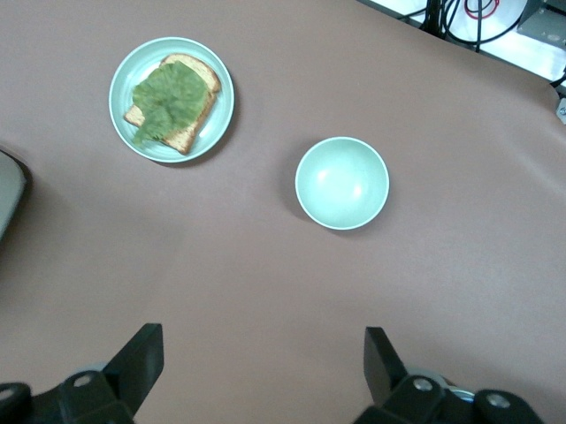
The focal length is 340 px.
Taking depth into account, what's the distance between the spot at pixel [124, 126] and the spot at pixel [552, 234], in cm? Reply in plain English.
Going straight from the spot at pixel [124, 126] to the spot at pixel [552, 234] covers 70.4 cm.
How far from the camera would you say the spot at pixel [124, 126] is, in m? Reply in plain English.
The camera is separated from the spot at pixel [124, 126] by 0.548 m.
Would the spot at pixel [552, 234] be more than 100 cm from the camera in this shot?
no
